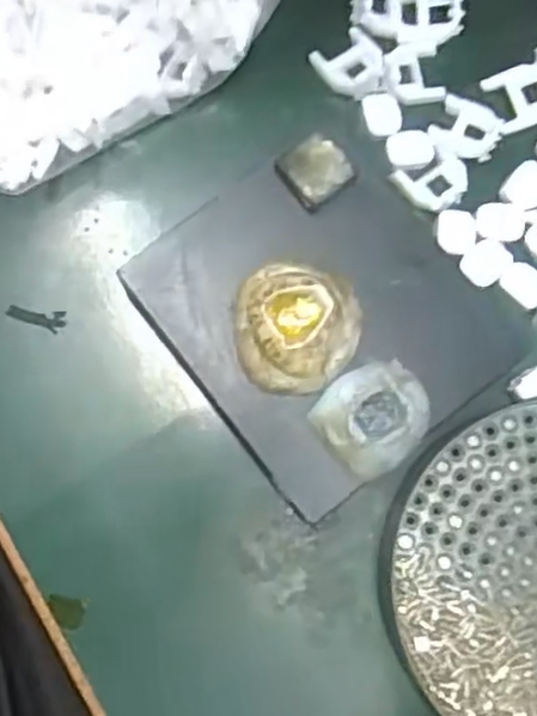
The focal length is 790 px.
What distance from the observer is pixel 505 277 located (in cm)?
28.3

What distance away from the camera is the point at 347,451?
0.25 meters

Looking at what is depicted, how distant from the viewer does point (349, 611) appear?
27.1 cm

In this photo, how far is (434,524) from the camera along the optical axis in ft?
0.87

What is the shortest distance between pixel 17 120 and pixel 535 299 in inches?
7.57

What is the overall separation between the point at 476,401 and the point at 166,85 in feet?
0.51

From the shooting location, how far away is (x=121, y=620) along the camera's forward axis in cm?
41.4

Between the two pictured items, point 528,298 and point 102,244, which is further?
point 102,244

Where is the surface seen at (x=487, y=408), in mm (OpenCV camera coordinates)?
(72, 16, 270)

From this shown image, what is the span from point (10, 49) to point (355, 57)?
125mm

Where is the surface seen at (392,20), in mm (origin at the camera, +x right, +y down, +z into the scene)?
(46, -127, 298)

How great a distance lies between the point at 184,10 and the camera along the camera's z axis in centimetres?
27.9

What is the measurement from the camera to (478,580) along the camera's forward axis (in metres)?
0.26

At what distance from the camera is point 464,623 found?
259 mm

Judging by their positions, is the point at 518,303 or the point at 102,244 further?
the point at 102,244

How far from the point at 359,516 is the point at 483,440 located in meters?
0.05

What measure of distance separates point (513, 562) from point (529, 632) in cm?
2.1

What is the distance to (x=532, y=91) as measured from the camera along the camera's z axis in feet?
0.97

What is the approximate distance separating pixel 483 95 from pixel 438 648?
0.641 ft

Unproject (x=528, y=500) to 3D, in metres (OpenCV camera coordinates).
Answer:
(0.084, 0.046, 0.269)

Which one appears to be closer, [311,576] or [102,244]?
[311,576]
